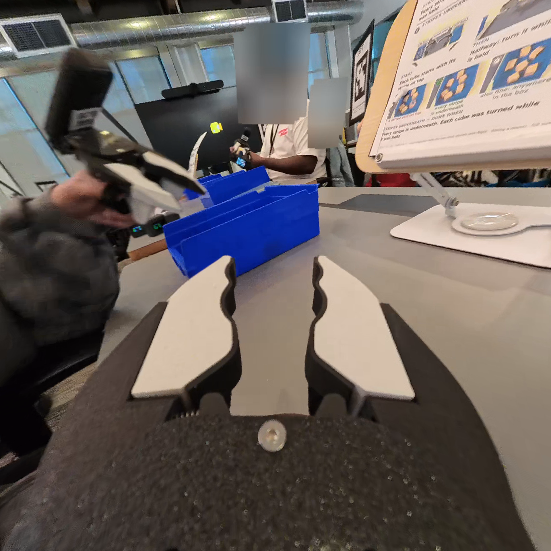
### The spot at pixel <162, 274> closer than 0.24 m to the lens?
No.

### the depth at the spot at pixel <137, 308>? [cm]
The depth is 42.6 cm.

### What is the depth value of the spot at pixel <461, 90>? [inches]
About 10.1 in.

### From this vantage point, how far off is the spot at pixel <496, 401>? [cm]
I'd say 15.7 cm.

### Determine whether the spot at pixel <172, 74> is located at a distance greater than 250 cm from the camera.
Yes.

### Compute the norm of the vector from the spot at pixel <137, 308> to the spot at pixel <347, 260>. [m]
It comes to 0.384 m.

